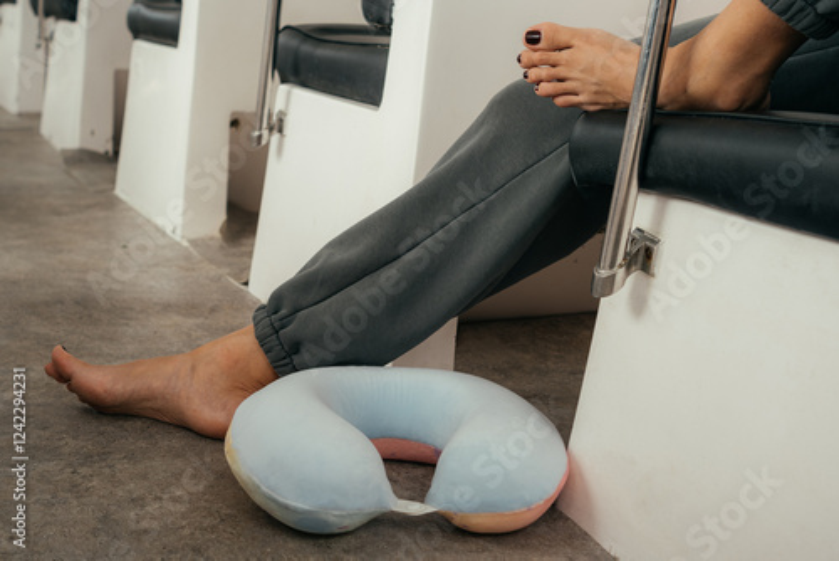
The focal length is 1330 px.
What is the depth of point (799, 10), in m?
1.146
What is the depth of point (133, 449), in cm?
141.4
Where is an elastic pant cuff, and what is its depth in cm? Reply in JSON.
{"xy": [272, 343], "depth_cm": 147.8}
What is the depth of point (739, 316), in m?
1.182
